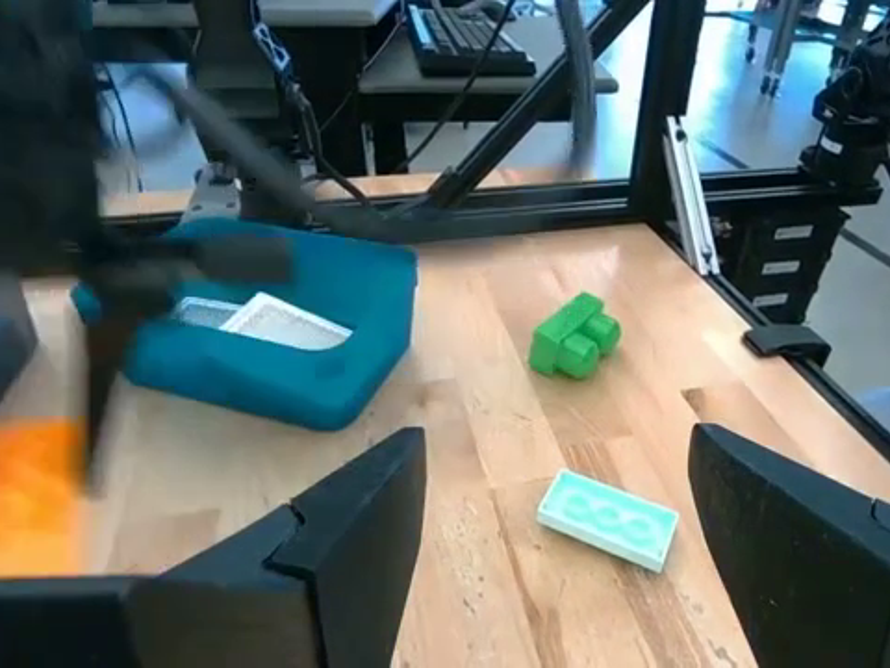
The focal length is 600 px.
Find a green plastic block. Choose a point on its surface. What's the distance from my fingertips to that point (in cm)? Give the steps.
Where the fingertips would meet: at (553, 445), depth ~ 11.0 cm
Green plastic block: at (577, 336), depth ~ 39.7 cm
Forward = object depth - fingertip depth = 39.7 - 11.0 = 28.7 cm
Right of the fingertips ~ 4.2 cm
Down from the fingertips ~ -2.1 cm
Straight-line distance = sqrt(forward**2 + right**2 + down**2) = sqrt(28.7**2 + 4.2**2 + (-2.1)**2) = 29.1 cm
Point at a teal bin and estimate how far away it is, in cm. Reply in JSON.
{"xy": [305, 388], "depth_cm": 33.2}
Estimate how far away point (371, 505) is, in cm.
7.6
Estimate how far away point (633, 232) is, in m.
0.589
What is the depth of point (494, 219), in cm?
57.1
